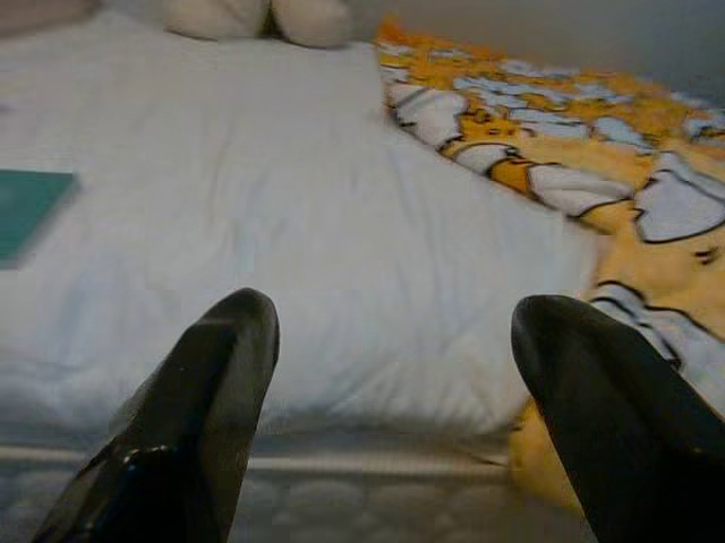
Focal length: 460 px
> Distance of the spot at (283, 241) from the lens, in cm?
About 48.4 cm from the camera.
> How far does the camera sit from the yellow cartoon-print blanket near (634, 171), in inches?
Somewhere near 23.6 in.
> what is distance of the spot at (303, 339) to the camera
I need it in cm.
It's 38.8 cm away.
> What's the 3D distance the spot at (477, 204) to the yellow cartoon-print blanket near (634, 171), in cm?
roughly 21.3 cm
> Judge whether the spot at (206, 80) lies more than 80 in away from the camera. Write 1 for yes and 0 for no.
0
